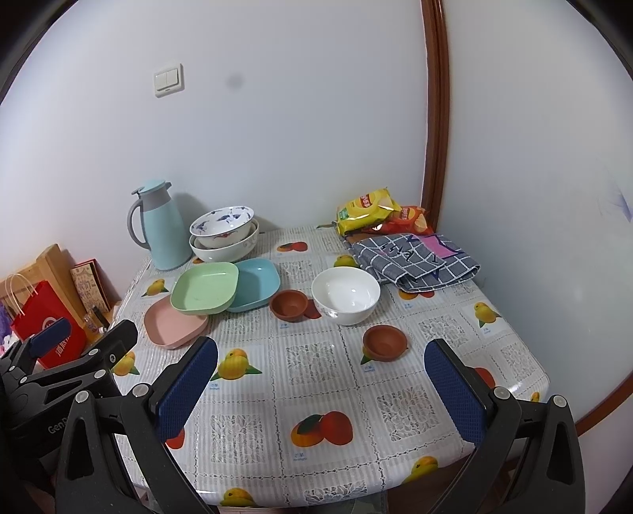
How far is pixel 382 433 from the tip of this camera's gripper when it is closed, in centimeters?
24.6

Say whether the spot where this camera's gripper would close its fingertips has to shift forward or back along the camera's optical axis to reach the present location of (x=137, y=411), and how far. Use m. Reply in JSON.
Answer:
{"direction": "back", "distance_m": 0.077}

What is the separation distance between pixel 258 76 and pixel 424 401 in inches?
31.78

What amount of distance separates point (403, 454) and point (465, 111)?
0.825m

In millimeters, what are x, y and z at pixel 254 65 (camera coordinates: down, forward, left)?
(-548, 466, 180)

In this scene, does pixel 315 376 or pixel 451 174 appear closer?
pixel 315 376

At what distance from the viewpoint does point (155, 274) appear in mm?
579

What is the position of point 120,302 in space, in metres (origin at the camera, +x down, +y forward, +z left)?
(0.135, 0.742, 0.825)

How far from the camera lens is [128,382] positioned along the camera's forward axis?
1.018 feet

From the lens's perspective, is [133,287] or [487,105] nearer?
[487,105]

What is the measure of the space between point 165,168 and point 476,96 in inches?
36.10

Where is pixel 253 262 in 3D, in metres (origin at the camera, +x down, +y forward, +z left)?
(-0.017, 0.555, 0.157)

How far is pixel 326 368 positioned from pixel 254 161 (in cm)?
57.5

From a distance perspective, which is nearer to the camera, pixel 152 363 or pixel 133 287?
pixel 152 363

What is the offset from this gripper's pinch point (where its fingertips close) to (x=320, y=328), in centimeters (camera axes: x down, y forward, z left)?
(7.0, 30.3, 0.3)

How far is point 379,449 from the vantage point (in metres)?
0.250

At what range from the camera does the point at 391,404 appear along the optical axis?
0.998 ft

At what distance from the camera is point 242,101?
1.718ft

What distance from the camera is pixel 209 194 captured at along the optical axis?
65.2cm

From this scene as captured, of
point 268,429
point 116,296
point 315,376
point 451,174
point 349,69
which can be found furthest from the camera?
point 116,296

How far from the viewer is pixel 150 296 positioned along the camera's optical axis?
501mm

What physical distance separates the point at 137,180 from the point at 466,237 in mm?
1041

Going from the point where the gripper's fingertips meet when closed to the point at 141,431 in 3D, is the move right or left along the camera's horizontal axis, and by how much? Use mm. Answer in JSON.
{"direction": "left", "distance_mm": 54}

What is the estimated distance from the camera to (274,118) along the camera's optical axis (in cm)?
57.5

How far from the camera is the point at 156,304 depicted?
445 millimetres

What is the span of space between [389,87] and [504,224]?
1.707 ft

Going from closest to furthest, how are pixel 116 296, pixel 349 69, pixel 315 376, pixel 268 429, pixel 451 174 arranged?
1. pixel 268 429
2. pixel 315 376
3. pixel 349 69
4. pixel 451 174
5. pixel 116 296
